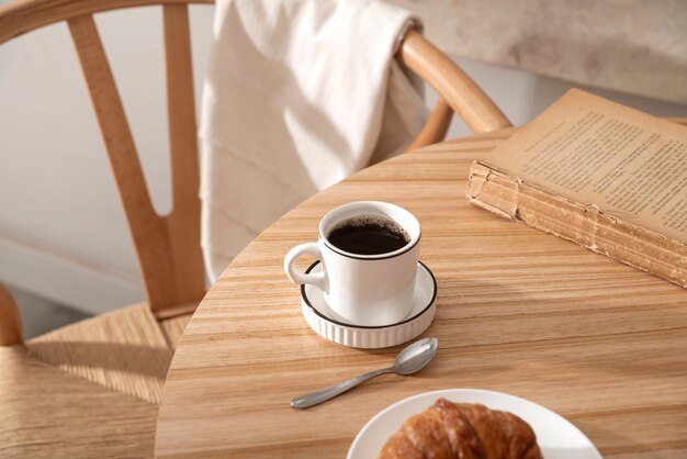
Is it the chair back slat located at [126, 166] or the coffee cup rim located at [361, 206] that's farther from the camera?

chair back slat

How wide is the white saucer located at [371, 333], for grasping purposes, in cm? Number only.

10.2

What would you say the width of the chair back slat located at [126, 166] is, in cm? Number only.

3.3

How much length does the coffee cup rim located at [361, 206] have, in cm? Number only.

8.2

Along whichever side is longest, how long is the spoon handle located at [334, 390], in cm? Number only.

7.9

